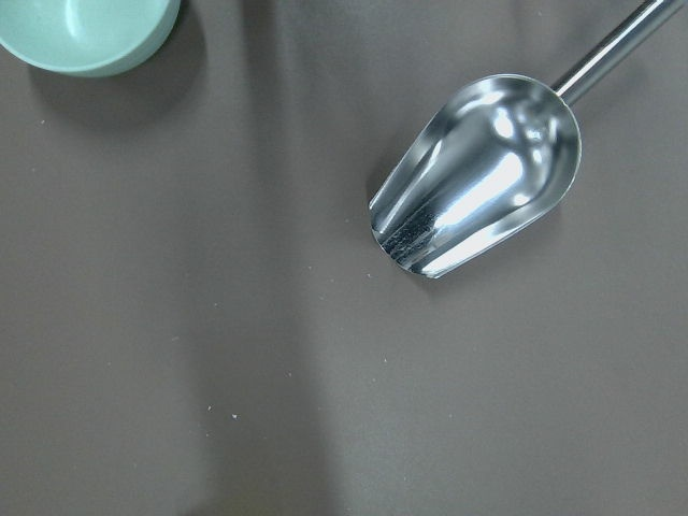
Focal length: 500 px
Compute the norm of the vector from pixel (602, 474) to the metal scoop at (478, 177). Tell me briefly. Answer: They're about 234 millimeters apart.
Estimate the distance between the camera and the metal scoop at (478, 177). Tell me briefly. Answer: Estimated at 342 millimeters.
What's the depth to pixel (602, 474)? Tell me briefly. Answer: I'd estimate 361 millimeters.
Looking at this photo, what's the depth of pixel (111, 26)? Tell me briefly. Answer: Roughly 364 millimeters.
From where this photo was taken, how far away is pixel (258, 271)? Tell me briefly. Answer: Roughly 368 millimeters from the viewpoint.
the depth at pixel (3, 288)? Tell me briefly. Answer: It's roughly 375 millimeters from the lens.
